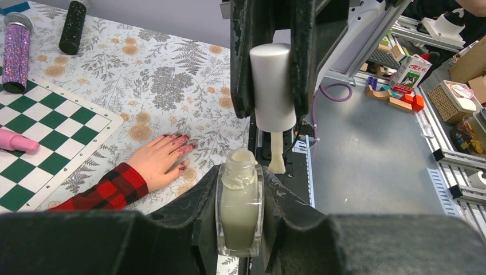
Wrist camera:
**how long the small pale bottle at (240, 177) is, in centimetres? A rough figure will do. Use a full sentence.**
The physical length of the small pale bottle at (240, 177) comes to roughly 5 cm.

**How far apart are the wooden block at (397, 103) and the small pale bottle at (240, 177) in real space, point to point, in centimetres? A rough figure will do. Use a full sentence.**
A string stretched from the wooden block at (397, 103) to the small pale bottle at (240, 177) would measure 83 cm.

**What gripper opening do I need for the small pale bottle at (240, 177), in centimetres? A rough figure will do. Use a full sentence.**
Side to side, the width of the small pale bottle at (240, 177) is about 2 cm.

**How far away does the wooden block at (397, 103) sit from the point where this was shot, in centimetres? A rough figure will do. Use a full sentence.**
Seen from the camera, the wooden block at (397, 103) lies at a depth of 77 cm.

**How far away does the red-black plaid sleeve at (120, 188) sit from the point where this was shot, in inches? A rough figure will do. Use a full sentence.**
The red-black plaid sleeve at (120, 188) appears at a camera distance of 16 in.

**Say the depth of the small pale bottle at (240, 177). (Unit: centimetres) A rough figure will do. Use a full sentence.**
The distance from the camera to the small pale bottle at (240, 177) is 10 cm.

